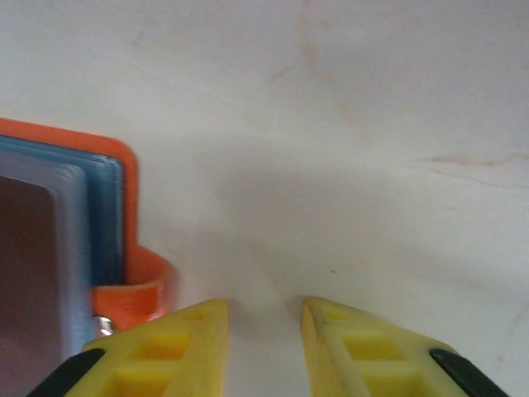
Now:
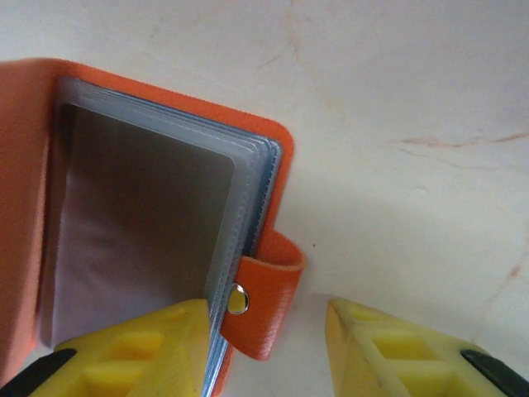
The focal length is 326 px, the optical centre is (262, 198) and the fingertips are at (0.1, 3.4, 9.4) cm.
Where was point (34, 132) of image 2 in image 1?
out of view
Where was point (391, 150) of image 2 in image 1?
[419, 170]
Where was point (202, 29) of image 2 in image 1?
[197, 35]
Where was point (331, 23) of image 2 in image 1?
[352, 28]
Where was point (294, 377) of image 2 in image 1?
out of view
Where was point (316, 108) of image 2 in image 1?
[336, 125]
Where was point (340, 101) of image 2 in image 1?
[363, 116]
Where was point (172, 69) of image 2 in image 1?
[163, 83]
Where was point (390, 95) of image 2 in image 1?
[419, 110]
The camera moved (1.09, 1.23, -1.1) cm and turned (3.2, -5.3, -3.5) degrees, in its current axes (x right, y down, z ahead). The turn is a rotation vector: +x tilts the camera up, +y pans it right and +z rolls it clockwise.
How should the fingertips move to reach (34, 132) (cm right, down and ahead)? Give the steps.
Match in image 1: out of view, so can't triangulate
Estimated depth ≈ 9.7 cm
Right of the camera = (x − centre x) × depth / focal length = (34 − 262) × 9.7 / 326 = -6.8 cm
Down from the camera = (y − centre y) × depth / focal length = (132 − 198) × 9.7 / 326 = -2.0 cm
From the fingertips = (right, down, depth) − fingertips = (-6.8, -2.0, 9.7) − (0.1, 3.4, 9.4) = (-6.9, -5.4, 0.3) cm
Between the fingers? no
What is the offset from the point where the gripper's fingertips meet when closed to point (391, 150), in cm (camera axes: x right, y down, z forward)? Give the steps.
Match in image 1: (419, 170)
Lens distortion: small
Corrected for the turn = (419, 170) rotated by (-3.2, 5.3, 3.5) degrees = (458, 198)
Disparity in x = 458 − 391 = 67 px
Pixels from centre = 458 − 262 = 196 px
Depth = (focal length × move right − pixels from centre × move ahead) / disparity = (326 × 1.09 − 196 × (-1.1)) / 67 = (355.34 − (-215.6)) / 67 = 570.94 / 67 = 8.5 cm
Right of the camera = (x − centre x) × depth / focal length = (391 − 262) × 8.5 / 326 = 3.4 cm
Down from the camera = (y − centre y) × depth / focal length = (150 − 198) × 8.5 / 326 = -1.3 cm
From the fingertips = (right, down, depth) − fingertips = (3.4, -1.3, 8.5) − (0.1, 3.4, 9.4) = (3.3, -4.7, -0.9) cm
Between the fingers? no
